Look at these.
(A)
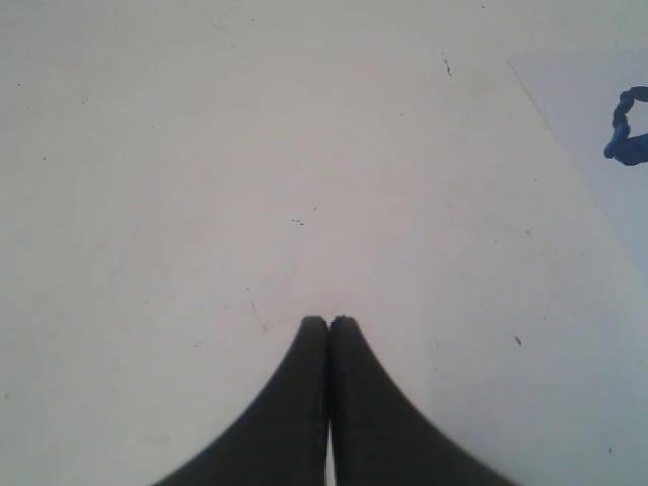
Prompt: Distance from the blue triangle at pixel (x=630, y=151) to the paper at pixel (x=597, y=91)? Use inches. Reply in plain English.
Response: Approximately 3.1 inches.

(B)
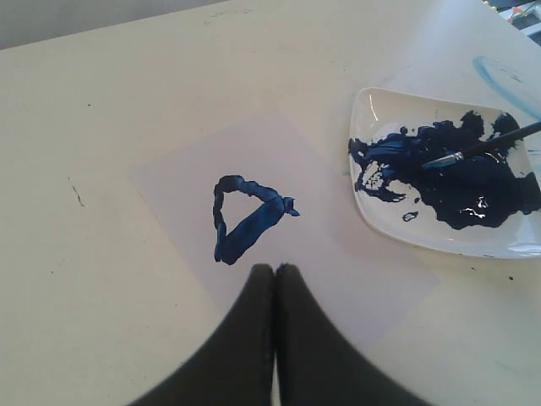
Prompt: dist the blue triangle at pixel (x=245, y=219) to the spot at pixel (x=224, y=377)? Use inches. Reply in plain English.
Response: 15.2 inches or so.

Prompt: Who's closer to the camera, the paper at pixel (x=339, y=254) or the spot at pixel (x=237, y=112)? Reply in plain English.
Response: It looks like the paper at pixel (x=339, y=254) is nearer.

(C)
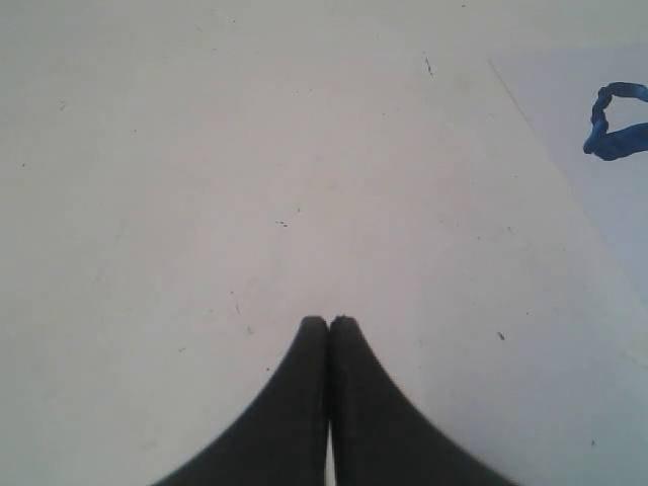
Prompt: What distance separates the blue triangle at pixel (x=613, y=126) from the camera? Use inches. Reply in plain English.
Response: 14.7 inches, roughly.

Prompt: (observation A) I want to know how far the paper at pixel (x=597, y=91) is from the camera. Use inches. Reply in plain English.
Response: 16.0 inches from the camera.

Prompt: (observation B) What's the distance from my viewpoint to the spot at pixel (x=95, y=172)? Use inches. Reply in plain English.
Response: About 18.1 inches from the camera.

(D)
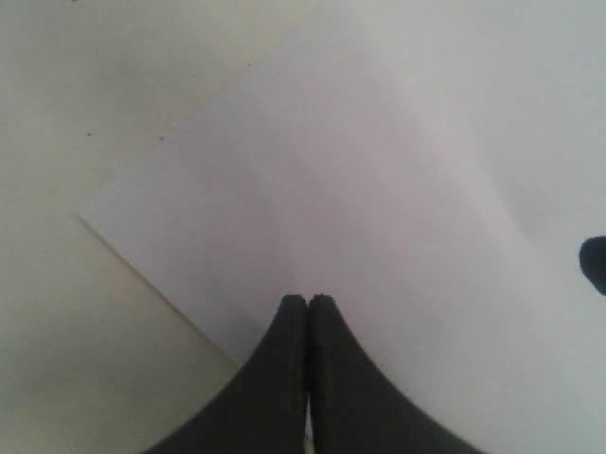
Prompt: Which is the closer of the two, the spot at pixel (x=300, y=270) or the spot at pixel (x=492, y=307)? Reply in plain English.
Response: I'd say the spot at pixel (x=300, y=270).

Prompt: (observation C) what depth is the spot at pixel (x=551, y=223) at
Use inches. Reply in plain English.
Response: 12.2 inches or so.

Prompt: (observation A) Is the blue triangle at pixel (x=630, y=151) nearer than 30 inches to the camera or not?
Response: yes

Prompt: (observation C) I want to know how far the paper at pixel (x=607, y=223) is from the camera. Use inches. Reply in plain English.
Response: That's 12.1 inches.

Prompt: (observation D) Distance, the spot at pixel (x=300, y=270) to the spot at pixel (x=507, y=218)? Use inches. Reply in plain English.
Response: 3.3 inches or so.

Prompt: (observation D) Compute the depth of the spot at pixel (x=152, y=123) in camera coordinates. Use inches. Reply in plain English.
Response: Roughly 4.7 inches from the viewpoint.

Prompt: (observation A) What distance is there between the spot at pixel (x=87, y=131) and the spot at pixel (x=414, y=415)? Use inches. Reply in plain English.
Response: Around 16.0 inches, point to point.

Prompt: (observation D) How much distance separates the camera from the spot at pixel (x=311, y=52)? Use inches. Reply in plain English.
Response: Its depth is about 5.6 inches.

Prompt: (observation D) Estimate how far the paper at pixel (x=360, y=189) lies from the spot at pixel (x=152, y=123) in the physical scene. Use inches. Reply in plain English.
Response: Roughly 2.5 inches in a straight line.

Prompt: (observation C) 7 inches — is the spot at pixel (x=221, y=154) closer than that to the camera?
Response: no

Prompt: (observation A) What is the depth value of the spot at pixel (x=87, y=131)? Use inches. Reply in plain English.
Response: The depth is 16.3 inches.

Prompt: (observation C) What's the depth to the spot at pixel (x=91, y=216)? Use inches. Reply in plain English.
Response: I'd say 13.5 inches.

